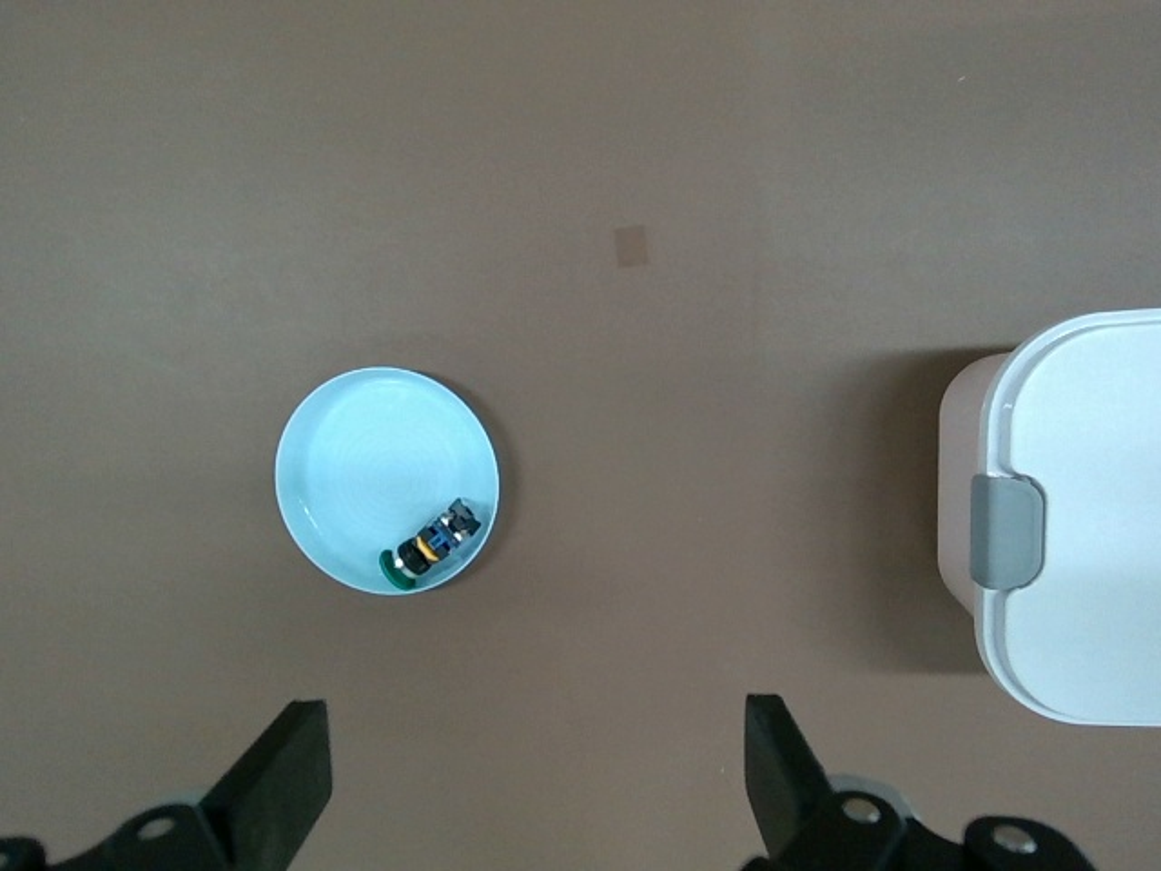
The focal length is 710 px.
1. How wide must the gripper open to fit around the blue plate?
18.7 centimetres
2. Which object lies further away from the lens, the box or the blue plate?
The blue plate
